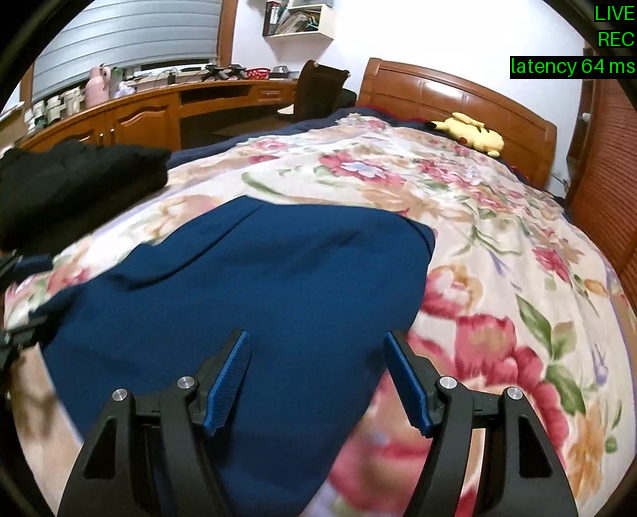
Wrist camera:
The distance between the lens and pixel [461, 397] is 6.1 centimetres.
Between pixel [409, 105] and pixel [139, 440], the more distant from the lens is pixel [409, 105].
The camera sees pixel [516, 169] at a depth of 113.8 centimetres.
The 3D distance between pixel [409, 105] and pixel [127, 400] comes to 172.4 centimetres.
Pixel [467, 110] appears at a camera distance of 112.7 centimetres.
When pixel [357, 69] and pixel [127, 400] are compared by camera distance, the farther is pixel [357, 69].
